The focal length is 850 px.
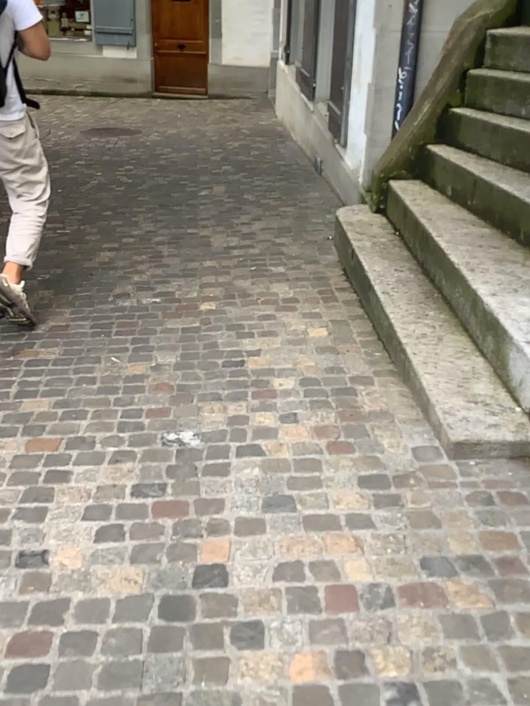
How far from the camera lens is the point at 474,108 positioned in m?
4.61

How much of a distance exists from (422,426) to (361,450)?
268 mm

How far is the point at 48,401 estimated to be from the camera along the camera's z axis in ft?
10.3

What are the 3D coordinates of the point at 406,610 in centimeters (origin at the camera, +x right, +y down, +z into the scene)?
(33, 61, 206)

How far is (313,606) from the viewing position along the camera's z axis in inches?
82.1

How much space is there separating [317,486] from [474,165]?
243 cm

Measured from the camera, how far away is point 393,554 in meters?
2.27

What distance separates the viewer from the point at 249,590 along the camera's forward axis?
2147 millimetres

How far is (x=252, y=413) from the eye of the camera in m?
3.02

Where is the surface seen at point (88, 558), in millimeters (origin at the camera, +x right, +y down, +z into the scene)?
(-465, 540, 2280)

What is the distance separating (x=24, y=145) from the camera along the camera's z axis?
366 centimetres

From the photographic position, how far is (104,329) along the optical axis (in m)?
3.80

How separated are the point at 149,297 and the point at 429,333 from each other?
1.49 meters

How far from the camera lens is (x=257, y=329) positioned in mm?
3762

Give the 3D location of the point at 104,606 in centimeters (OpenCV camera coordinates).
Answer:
(-39, 61, 210)

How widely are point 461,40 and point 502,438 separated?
281cm
